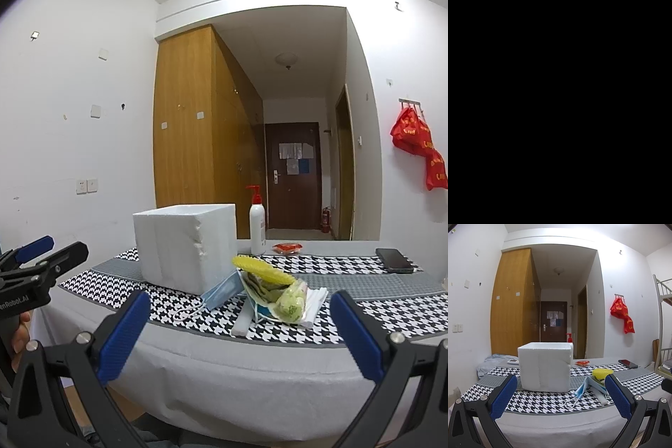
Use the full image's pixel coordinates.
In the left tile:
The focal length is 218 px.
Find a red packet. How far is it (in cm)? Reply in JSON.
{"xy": [287, 248], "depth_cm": 61.1}
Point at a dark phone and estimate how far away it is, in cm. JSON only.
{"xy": [395, 261], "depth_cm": 45.8}
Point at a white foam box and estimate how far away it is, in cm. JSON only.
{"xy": [185, 250], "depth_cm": 39.3}
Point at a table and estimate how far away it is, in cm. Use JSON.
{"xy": [274, 377], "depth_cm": 20.5}
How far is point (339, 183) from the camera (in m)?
2.812
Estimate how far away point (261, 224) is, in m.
0.613
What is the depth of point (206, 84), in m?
1.510
